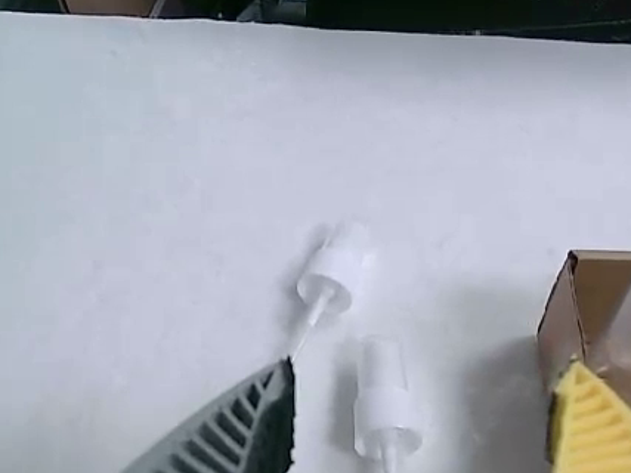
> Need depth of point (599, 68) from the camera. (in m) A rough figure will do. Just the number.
0.36
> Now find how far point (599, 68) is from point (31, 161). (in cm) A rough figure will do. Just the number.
29
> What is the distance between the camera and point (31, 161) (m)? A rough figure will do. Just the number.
0.31
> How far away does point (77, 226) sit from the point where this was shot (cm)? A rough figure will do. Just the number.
29
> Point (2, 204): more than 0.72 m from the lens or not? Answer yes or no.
no
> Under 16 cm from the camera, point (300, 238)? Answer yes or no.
no
